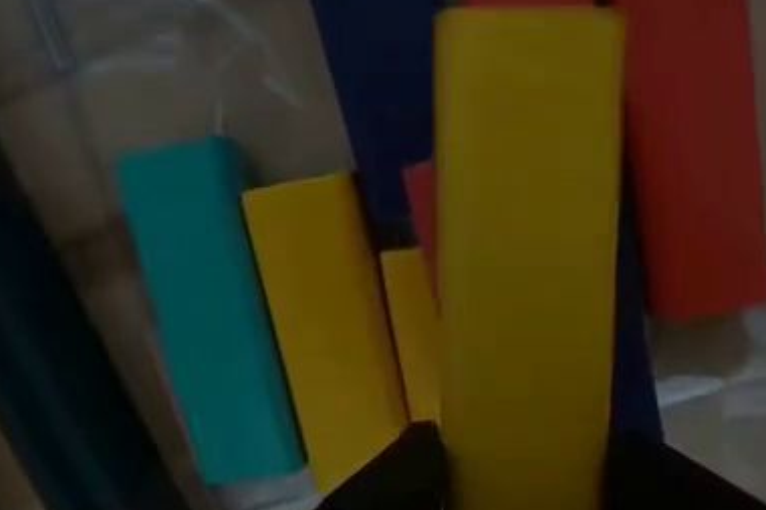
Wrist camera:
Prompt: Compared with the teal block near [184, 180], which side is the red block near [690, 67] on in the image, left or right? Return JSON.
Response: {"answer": "right"}

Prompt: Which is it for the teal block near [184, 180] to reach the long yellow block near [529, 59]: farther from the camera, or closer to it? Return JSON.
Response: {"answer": "closer"}

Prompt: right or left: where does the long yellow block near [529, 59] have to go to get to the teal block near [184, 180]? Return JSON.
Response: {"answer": "left"}

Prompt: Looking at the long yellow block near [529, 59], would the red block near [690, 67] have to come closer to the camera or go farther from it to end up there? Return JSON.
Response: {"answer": "closer"}

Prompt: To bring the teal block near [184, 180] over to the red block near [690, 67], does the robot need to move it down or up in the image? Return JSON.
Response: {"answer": "up"}

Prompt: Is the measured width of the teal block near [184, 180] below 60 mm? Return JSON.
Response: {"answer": true}

